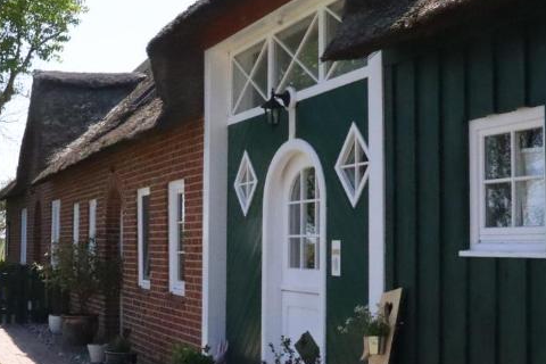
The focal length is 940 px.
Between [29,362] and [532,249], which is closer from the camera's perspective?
[532,249]

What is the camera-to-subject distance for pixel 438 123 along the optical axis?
20.1 feet

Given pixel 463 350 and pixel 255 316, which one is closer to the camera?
pixel 463 350

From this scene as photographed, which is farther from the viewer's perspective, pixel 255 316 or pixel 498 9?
pixel 255 316

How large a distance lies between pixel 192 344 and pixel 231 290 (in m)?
0.95

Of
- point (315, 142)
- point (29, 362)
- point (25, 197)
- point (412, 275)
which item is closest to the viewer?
point (412, 275)

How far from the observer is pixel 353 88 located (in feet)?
23.8

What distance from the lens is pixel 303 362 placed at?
8055mm

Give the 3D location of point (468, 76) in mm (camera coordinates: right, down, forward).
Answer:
(1170, -637, 5844)

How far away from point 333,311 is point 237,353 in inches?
88.9

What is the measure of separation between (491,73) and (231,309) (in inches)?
187

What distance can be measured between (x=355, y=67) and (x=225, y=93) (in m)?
2.94

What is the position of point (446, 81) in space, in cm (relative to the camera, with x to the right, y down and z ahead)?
(108, -63, 606)

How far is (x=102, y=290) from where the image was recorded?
13732 mm

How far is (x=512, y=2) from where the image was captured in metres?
5.34

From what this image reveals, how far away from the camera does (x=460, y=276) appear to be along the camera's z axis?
588cm

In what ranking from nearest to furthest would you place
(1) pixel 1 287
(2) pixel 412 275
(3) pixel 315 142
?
(2) pixel 412 275 → (3) pixel 315 142 → (1) pixel 1 287

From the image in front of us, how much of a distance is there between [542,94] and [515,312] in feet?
3.94

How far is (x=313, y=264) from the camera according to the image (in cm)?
821

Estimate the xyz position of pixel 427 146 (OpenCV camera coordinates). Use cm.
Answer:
(99, -23, 625)

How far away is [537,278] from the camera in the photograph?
5.25 meters

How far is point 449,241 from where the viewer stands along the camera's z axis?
5.99 metres

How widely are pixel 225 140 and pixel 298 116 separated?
71.9 inches
